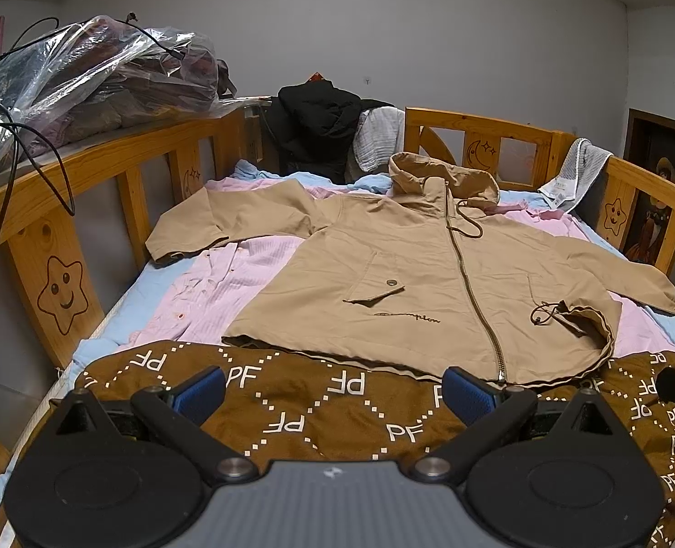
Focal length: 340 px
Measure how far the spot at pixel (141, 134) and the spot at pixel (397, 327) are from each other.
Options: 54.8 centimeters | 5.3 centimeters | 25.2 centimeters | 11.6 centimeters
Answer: 54.8 centimeters
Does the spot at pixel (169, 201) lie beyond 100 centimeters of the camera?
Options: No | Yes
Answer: No
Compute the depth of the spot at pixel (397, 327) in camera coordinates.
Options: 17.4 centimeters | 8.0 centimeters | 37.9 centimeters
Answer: 37.9 centimeters
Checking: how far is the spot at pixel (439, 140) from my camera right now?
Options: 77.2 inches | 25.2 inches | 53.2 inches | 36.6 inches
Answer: 53.2 inches
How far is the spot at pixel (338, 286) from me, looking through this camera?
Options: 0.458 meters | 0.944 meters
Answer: 0.458 meters
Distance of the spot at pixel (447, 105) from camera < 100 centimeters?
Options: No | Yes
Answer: No
